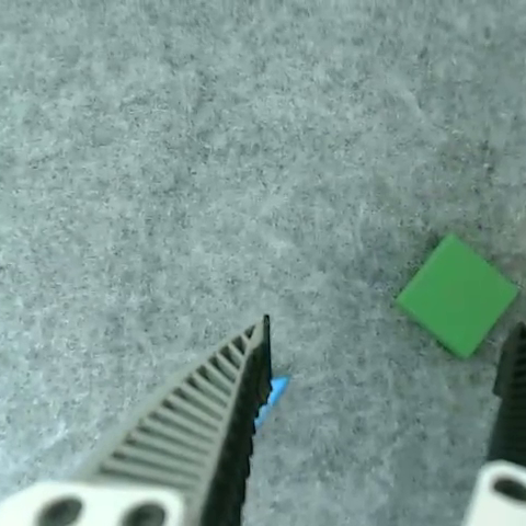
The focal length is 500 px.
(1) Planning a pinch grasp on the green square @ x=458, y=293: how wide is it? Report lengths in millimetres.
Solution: I'd put it at 34 mm.
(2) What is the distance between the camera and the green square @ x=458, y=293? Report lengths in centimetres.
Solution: 17.9 cm or so.
